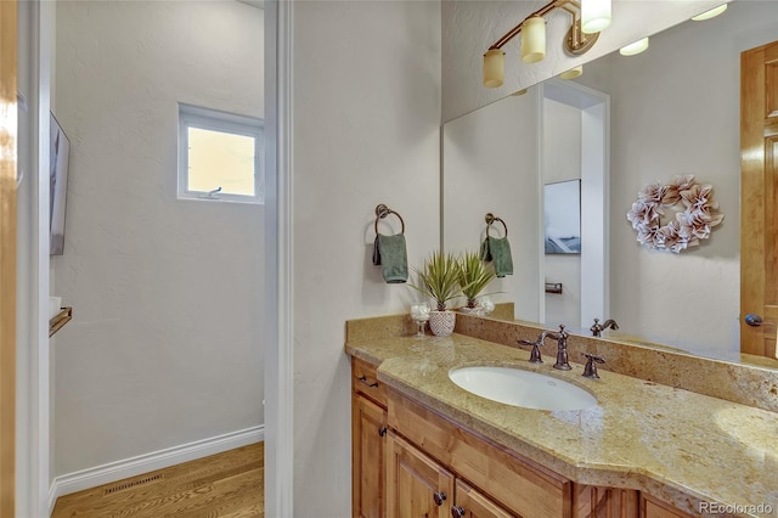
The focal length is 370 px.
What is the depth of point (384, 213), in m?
1.640
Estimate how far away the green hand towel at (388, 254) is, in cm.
157.4
